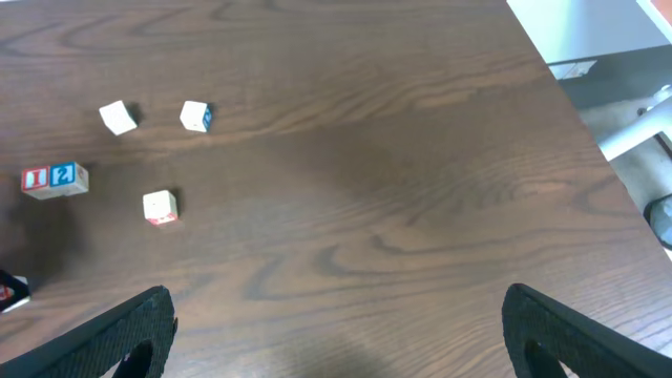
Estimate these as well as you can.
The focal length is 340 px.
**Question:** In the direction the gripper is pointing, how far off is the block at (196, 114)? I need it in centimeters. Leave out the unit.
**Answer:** 39.8

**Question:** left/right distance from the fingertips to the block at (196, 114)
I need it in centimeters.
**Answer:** left by 19.2

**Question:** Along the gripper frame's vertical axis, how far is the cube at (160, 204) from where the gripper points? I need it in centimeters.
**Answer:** down by 12.2

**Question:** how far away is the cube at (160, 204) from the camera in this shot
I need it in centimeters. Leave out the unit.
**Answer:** 41.8

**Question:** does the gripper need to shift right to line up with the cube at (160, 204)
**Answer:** no

